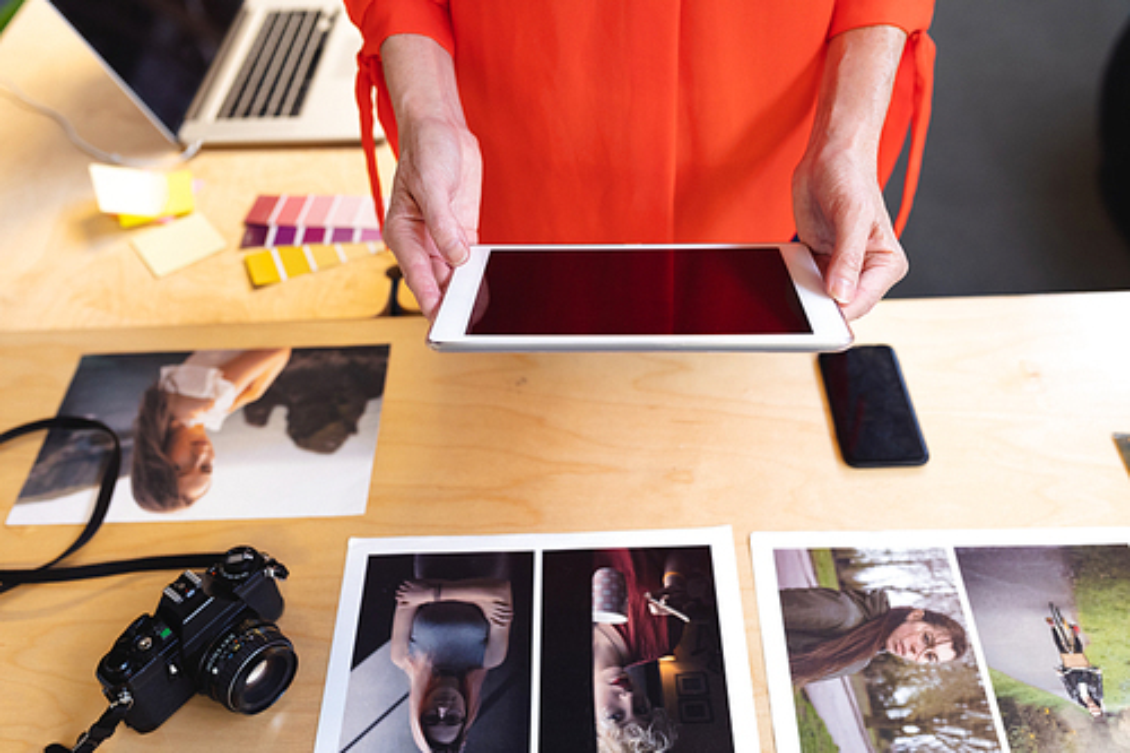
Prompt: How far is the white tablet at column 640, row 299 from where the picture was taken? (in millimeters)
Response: approx. 547 mm

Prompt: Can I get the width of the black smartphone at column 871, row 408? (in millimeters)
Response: approx. 61 mm

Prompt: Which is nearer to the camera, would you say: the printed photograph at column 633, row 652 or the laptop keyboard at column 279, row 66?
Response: the printed photograph

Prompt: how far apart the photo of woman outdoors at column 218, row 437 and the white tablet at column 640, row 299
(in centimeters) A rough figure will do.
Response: approx. 36 cm

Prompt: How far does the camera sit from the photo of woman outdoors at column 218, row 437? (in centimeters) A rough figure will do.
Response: approx. 64 cm

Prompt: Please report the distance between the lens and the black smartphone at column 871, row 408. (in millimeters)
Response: approx. 624 mm

